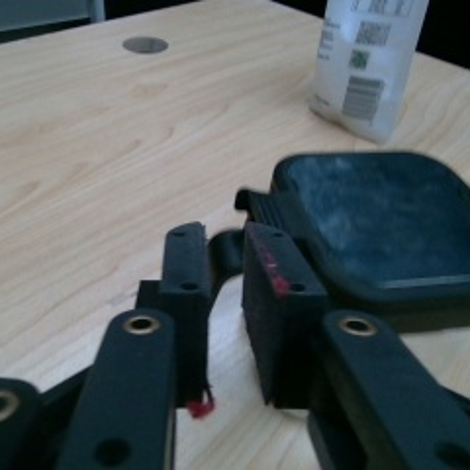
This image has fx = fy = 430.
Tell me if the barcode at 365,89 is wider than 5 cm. no
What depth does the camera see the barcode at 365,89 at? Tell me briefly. In this image, the depth of the barcode at 365,89 is roughly 32.2 cm.
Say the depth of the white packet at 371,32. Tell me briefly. Relative to the camera, the white packet at 371,32 sits at a depth of 30.2 cm.
